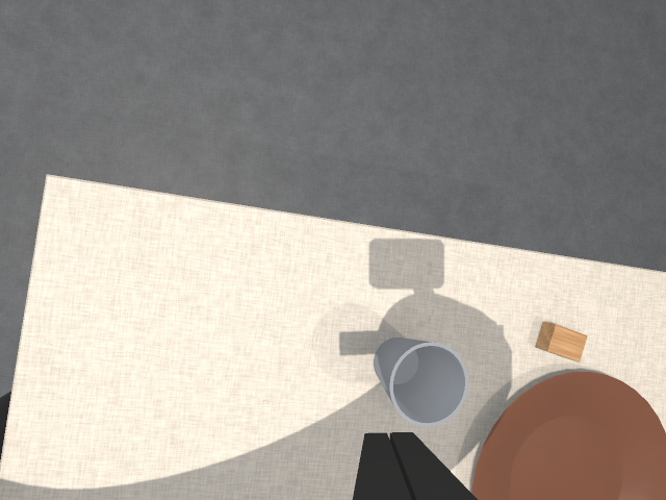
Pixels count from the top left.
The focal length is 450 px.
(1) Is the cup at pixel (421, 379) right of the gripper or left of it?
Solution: Right.
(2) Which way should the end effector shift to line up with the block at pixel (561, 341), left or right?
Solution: Right.
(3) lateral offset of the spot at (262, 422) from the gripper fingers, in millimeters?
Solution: Left 83 mm.
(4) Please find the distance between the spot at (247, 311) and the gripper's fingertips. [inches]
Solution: 12.1 in.
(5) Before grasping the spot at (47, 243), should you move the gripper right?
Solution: No.
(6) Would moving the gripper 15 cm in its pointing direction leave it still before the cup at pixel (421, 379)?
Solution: Yes.
